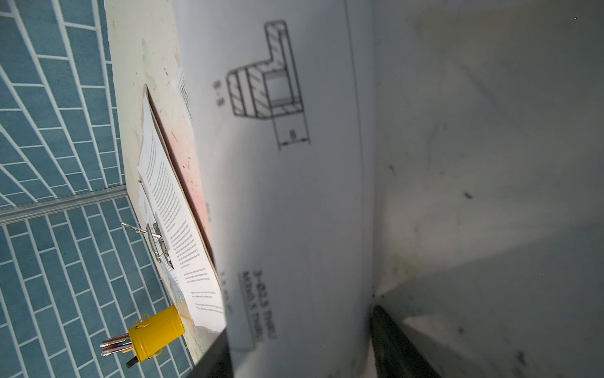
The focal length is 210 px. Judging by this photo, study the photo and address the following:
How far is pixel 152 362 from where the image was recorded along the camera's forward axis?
0.71 m

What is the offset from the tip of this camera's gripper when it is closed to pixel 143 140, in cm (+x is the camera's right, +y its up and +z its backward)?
(-25.9, 13.5, -24.2)

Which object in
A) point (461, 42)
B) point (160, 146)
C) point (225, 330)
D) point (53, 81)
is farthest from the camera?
point (53, 81)

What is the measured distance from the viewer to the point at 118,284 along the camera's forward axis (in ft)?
2.37

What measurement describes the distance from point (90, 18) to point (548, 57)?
52.5 cm

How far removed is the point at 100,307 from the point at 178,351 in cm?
28.4

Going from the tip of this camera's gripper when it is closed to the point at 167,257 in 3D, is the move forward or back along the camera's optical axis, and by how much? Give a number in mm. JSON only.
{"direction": "forward", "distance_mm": 310}

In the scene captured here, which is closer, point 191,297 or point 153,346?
point 191,297

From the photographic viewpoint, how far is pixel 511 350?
0.202ft

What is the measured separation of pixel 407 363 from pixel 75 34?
0.56 metres

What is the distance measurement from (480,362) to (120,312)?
3.212 feet

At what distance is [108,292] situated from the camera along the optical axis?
70.3cm

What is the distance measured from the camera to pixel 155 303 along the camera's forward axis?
2.505 feet

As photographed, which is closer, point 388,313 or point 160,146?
point 388,313

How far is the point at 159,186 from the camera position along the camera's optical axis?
1.112 feet

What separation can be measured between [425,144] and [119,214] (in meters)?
1.03

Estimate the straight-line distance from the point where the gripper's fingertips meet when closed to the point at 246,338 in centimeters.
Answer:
3.8

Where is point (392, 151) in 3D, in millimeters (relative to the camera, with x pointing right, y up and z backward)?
(29, 14, -71)

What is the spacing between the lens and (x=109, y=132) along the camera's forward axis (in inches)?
21.36

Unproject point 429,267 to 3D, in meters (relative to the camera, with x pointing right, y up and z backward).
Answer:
(0.042, -0.022, -0.072)

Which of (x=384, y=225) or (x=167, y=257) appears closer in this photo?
(x=384, y=225)

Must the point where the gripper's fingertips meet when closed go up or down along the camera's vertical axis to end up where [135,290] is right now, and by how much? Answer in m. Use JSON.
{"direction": "down", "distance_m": 0.255}

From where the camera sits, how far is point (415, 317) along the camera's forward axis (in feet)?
0.27

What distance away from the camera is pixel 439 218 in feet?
0.22

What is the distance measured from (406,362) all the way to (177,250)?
394 mm

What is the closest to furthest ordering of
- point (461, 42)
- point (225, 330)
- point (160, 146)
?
point (461, 42)
point (225, 330)
point (160, 146)

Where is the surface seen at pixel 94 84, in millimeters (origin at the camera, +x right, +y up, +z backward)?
(-417, 208, -417)
